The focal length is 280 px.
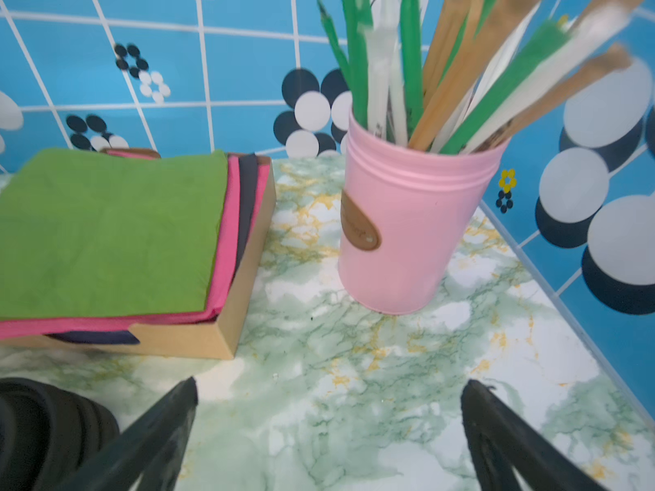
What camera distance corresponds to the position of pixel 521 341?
247 millimetres

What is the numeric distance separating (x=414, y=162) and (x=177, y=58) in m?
0.367

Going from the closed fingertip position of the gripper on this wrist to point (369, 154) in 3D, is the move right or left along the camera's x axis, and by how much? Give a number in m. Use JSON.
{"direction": "right", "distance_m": 0.027}

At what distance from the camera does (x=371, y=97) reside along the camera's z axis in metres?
0.141

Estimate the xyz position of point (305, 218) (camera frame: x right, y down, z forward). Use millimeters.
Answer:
(-26, -32, 341)

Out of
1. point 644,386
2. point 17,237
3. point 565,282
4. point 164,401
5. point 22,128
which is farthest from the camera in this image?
point 22,128

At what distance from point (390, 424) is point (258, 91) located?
1.338 feet

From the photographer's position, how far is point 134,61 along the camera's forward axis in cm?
34.8

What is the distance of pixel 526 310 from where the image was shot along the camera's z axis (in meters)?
0.267

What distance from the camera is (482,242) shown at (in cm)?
32.3

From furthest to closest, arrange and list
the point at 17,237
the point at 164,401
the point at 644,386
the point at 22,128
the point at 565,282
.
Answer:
the point at 22,128, the point at 565,282, the point at 644,386, the point at 17,237, the point at 164,401

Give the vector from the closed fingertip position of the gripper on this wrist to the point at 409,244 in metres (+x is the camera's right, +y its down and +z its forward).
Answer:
(0.060, -0.049, 0.099)

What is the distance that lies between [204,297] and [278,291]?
8.0cm

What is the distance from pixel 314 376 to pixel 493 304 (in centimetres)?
18.4

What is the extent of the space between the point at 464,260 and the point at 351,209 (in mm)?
170

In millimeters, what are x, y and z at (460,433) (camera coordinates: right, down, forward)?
(96, 127, 201)

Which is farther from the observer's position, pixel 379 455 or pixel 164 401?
pixel 379 455

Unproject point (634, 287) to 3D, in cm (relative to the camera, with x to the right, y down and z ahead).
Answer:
(28.9, 3.7, 25.7)

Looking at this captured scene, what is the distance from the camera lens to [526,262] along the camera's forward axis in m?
0.368

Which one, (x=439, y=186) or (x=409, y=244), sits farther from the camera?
(x=409, y=244)

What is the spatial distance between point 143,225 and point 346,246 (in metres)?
0.185

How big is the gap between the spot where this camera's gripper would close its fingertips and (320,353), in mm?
144

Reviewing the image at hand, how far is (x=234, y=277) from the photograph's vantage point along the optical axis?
213mm

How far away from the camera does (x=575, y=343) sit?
24.6cm

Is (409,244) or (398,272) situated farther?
(398,272)

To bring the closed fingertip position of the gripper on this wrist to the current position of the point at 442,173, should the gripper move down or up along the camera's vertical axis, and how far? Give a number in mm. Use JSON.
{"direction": "up", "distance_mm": 86}

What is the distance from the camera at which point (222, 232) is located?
10.20 inches
